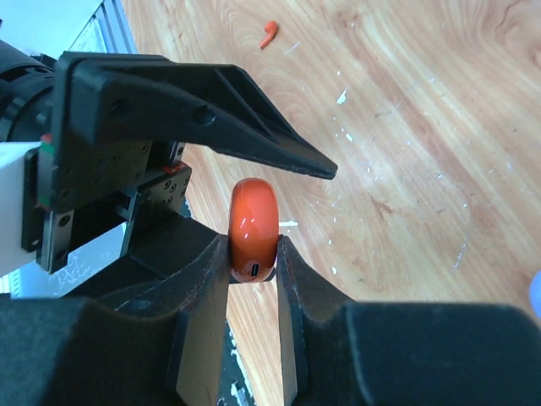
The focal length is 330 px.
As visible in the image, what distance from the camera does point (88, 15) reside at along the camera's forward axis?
645 millimetres

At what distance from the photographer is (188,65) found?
0.447 ft

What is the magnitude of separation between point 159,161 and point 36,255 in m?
0.08

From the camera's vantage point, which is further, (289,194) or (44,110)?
(289,194)

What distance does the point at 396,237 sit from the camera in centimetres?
27.6

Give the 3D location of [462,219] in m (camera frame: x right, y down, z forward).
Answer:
(0.150, 0.014, 0.251)

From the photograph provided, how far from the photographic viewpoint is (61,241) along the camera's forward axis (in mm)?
142

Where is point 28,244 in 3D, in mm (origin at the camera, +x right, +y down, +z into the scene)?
(-99, 18, 134)

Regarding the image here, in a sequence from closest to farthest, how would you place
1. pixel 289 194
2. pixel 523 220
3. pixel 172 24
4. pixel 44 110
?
1. pixel 44 110
2. pixel 523 220
3. pixel 289 194
4. pixel 172 24

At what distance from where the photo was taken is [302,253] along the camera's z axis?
32.1 centimetres

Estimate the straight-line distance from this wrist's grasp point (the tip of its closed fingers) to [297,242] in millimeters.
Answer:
182

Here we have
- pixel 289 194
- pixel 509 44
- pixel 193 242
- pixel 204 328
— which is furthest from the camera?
pixel 289 194

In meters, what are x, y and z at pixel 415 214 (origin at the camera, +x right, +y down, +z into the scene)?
(0.122, 0.011, 0.270)

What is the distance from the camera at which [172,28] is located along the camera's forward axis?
1.635 ft

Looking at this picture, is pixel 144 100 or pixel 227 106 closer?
pixel 144 100

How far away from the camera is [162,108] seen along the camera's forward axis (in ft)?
0.38

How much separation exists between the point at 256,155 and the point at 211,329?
3.08 inches

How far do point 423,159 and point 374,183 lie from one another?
45 millimetres

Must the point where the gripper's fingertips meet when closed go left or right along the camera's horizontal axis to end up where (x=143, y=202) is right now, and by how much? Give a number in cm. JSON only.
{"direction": "left", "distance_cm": 6.0}

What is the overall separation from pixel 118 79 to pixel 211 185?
0.30 metres

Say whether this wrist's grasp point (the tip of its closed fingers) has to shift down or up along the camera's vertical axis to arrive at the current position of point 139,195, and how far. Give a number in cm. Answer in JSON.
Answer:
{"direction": "up", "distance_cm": 2.2}

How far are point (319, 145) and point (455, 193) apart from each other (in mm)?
129

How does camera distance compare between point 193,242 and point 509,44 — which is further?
point 509,44

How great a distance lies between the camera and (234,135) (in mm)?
137

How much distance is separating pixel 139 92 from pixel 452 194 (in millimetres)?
243

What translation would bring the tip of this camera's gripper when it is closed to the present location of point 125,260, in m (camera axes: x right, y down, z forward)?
(-0.070, 0.013, 0.026)

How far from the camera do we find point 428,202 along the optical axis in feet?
0.87
